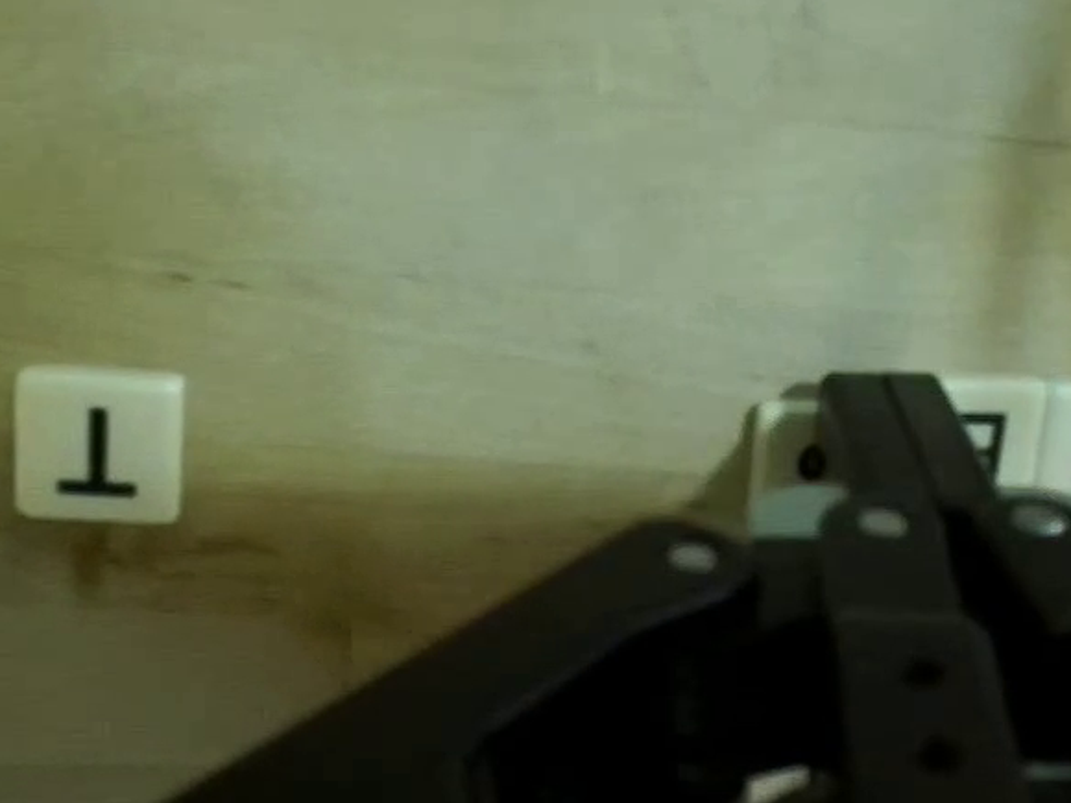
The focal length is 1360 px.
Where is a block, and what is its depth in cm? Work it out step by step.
Pixel: (96, 418)
Edge pixels: (15, 441), (181, 447)
Apparent size = sqrt((181 - 15)^2 + (447 - 441)^2) = 166 px
Physical size: about 1.9 cm
Depth = focal length * physical size / apparent size = 1360 * 1.9 / 166 = 15.6 cm
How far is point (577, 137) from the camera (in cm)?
16.0
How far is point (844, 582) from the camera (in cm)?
11.6
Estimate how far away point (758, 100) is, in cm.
16.1
